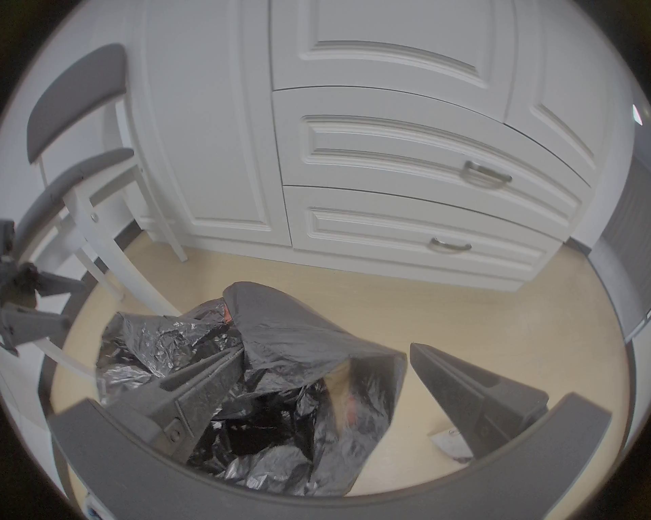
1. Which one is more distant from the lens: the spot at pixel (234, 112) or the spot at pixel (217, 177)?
the spot at pixel (217, 177)
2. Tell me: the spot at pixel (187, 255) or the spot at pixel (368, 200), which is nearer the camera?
the spot at pixel (368, 200)
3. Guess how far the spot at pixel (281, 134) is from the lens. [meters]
about 0.272 metres
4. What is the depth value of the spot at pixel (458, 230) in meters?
about 0.337 metres
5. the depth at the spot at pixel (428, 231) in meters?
about 0.361 metres
